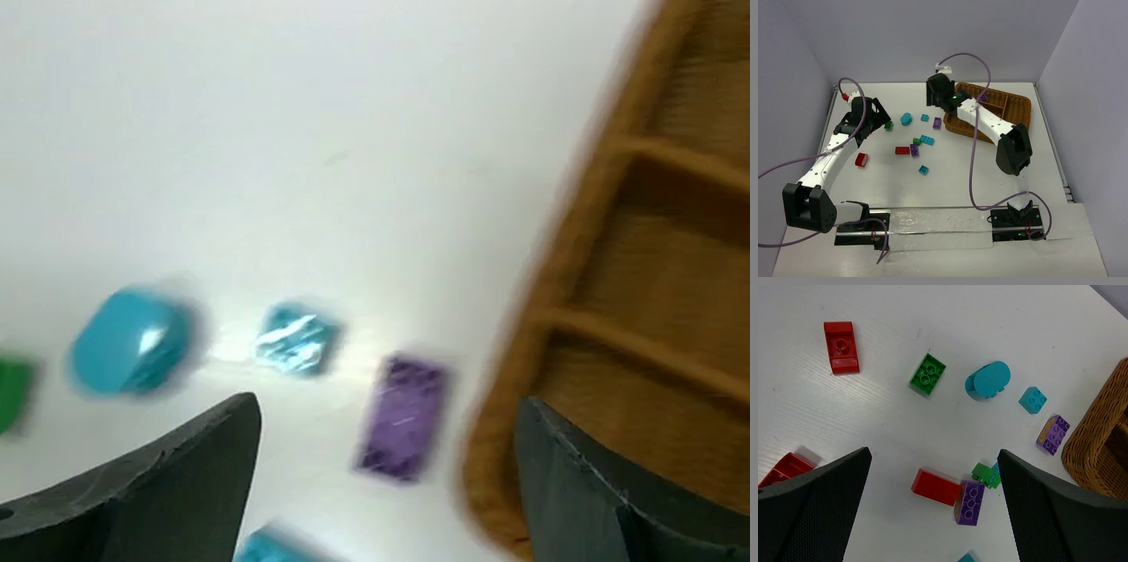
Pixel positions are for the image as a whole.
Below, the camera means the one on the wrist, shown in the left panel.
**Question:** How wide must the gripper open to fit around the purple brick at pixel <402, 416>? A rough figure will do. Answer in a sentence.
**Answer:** For the purple brick at pixel <402, 416>, the width is 4 cm.

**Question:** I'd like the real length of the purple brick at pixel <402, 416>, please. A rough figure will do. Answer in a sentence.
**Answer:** In the real world, the longest dimension of the purple brick at pixel <402, 416> is about 6 cm.

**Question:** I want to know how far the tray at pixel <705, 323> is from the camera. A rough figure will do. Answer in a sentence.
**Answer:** By my estimate, the tray at pixel <705, 323> is 31 cm from the camera.

